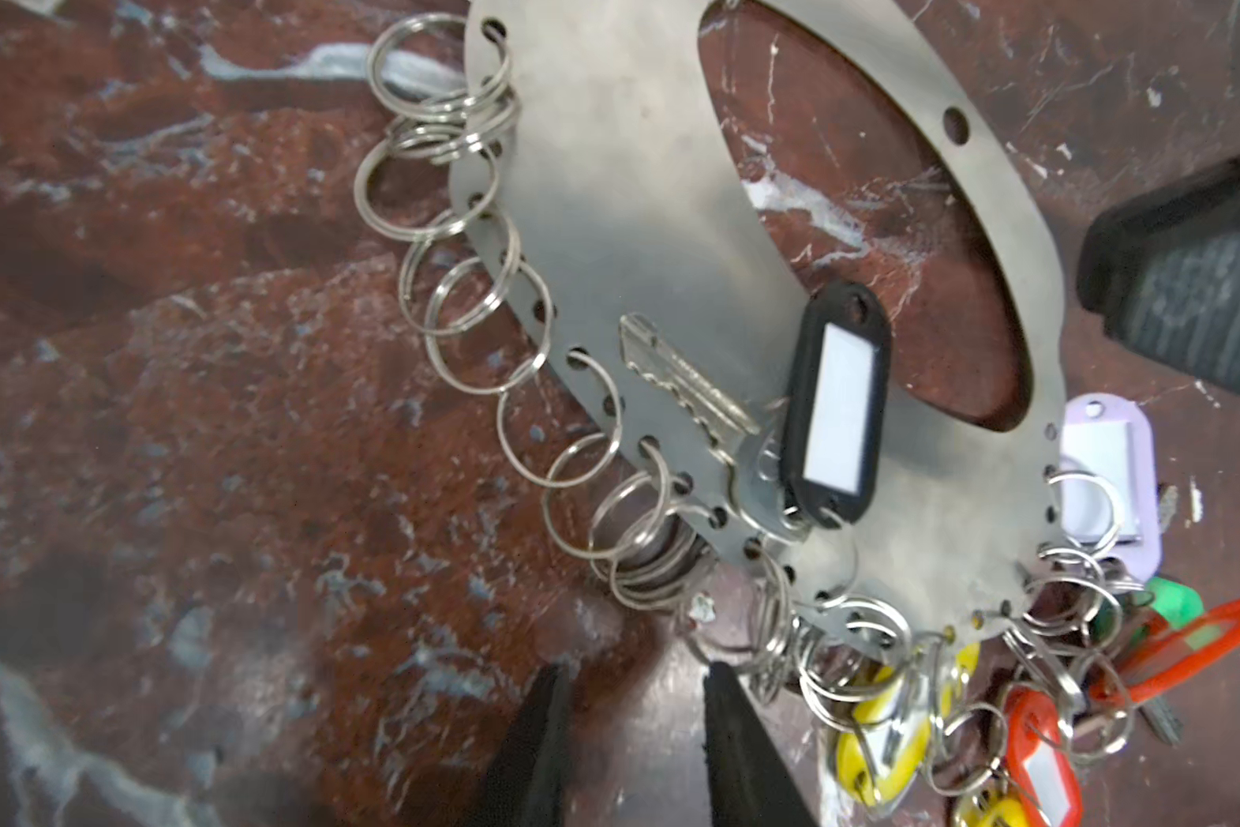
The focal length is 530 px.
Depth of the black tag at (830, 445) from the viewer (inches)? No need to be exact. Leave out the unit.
4
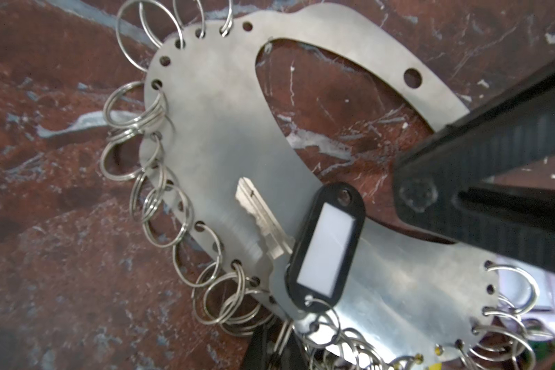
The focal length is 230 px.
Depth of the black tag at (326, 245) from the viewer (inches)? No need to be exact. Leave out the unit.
3
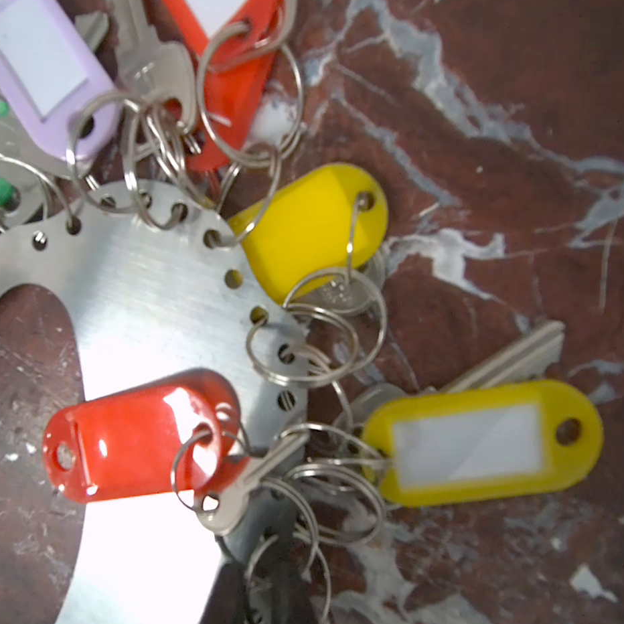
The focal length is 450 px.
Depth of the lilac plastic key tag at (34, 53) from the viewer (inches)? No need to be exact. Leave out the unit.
4
